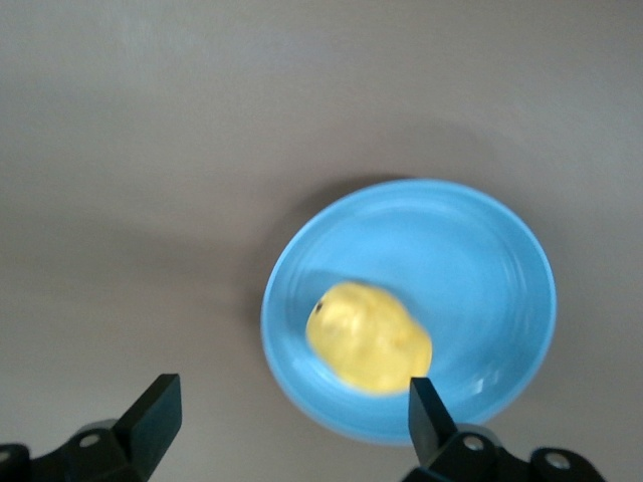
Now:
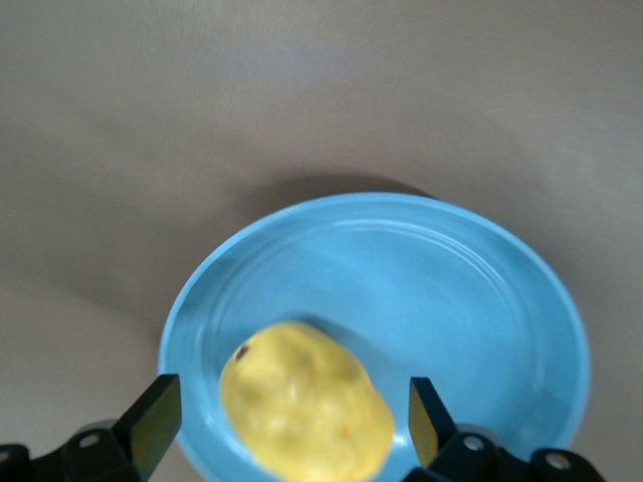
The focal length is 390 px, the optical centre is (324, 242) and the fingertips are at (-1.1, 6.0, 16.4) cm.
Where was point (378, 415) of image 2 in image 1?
[418, 331]
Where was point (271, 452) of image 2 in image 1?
[352, 366]
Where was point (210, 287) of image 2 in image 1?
[287, 270]
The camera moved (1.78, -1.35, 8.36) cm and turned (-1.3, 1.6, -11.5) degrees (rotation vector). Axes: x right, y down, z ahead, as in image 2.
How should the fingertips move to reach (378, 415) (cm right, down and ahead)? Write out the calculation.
Match in image 1: (418, 331)
Lens distortion: small
With the camera's turn undone = (418, 331) rotated by (1.3, -1.6, 11.5) degrees = (388, 337)
Parallax in y = 337 - 415 = -78 px
Pixels from centre = 337 - 242 = 95 px
Depth = (focal length * move down - pixels from centre * move ahead) / parallax = (390 * (-1.35) - 95 * 8.36) / (-78) = (-526.5 - 794.2) / (-78) = -1320.7 / (-78) = 16.9 cm
Right of the camera = (x - centre x) * depth / focal length = (378 - 324) * 16.9 / 390 = 2.3 cm
Down from the camera = (y - centre y) * depth / focal length = (415 - 242) * 16.9 / 390 = 7.5 cm
Offset = (right, down, depth) - fingertips = (2.3, 7.5, 16.9) - (-1.1, 6.0, 16.4) = (3.4, 1.5, 0.5) cm
Between the fingers? maybe
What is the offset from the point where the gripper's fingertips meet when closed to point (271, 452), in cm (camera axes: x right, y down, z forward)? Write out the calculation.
Match in image 1: (352, 366)
Lens distortion: small
With the camera's turn undone = (352, 366) rotated by (1.3, -1.6, 11.5) degrees = (317, 358)
Parallax in y = 358 - 452 = -94 px
Pixels from centre = 358 - 242 = 116 px
Depth = (focal length * move down - pixels from centre * move ahead) / parallax = (390 * (-1.35) - 116 * 8.36) / (-94) = (-526.5 - 969.76) / (-94) = -1496.26 / (-94) = 15.9 cm
Right of the camera = (x - centre x) * depth / focal length = (271 - 324) * 15.9 / 390 = -2.2 cm
Down from the camera = (y - centre y) * depth / focal length = (452 - 242) * 15.9 / 390 = 8.6 cm
Offset = (right, down, depth) - fingertips = (-2.2, 8.6, 15.9) - (-1.1, 6.0, 16.4) = (-1.1, 2.6, -0.5) cm
Between the fingers? no
